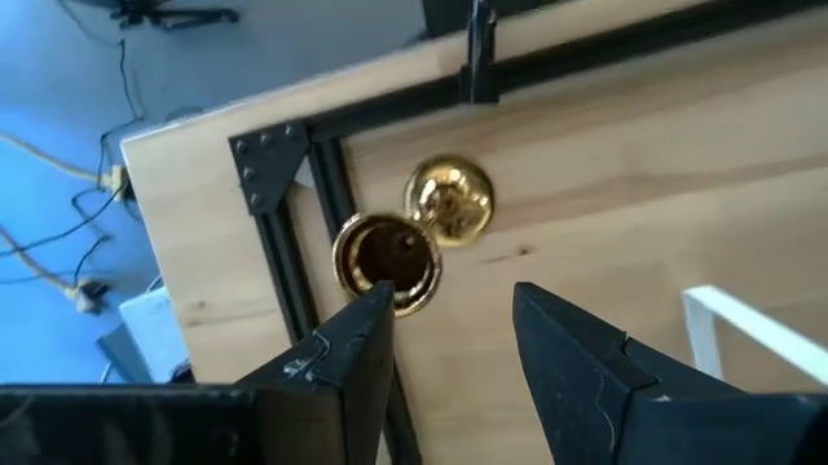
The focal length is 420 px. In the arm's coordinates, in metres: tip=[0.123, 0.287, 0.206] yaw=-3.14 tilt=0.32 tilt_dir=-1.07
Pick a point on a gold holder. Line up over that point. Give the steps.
Gold holder: at (449, 224)
Spot straight below the gripper: (475, 243)
Gap right in the image ≈ -0.020 m
Gap up in the image ≈ 0.014 m
Image right, in the arm's axes = (cos(yaw), sin(yaw)) = (cos(-3.14), sin(-3.14)) = (-1.000, -0.002)
Image up, in the arm's axes = (-sin(yaw), cos(yaw)) = (0.002, -1.000)
Move = gap right × image right + gap up × image up = -0.020 × (-1.000, -0.002) + 0.014 × (0.002, -1.000) = (0.020, -0.014) m
New position = tip + move = (0.123, 0.287) + (0.020, -0.014) = (0.143, 0.273) m
Distance to move = √(0.020² + (-0.014)²) = 0.024 m
Lined up to begin with (within 0.02 m)? 0.024 ≥ 0.02, so no
